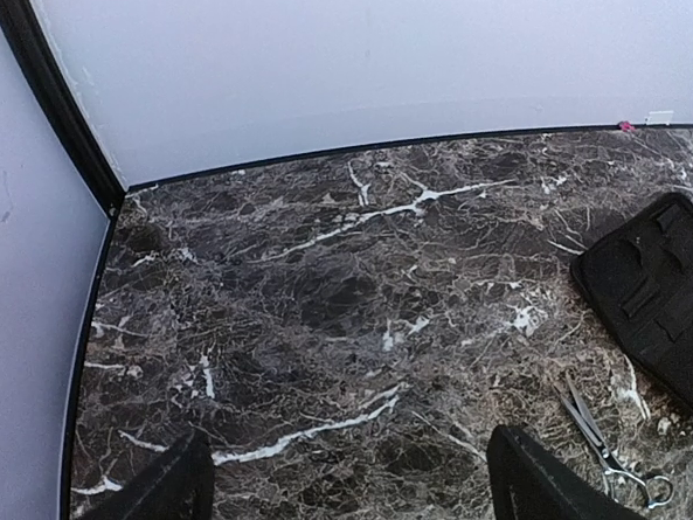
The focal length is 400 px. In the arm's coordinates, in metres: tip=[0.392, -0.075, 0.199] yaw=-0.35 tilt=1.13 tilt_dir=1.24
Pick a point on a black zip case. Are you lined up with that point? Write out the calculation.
Black zip case: at (669, 298)
Going straight down, the gripper lands at: (361, 499)
Offset right in the picture: about 0.302 m
Offset up in the picture: about 0.128 m
Picture right, in the arm's axes = (cos(yaw), sin(yaw)) = (cos(-0.35), sin(-0.35)) = (0.939, -0.343)
Picture up, in the arm's axes = (-sin(yaw), cos(yaw)) = (0.343, 0.939)
Move = offset right * picture right + offset up * picture up = 0.302 * (0.939, -0.343) + 0.128 * (0.343, 0.939) = (0.327, 0.017) m
Goal = tip + move = (0.392, -0.075) + (0.327, 0.017) = (0.719, -0.058) m
Length of the move = sqrt(0.327^2 + 0.017^2) = 0.327 m
Lined up (within 0.02 m)? 0.327 >= 0.02, so no
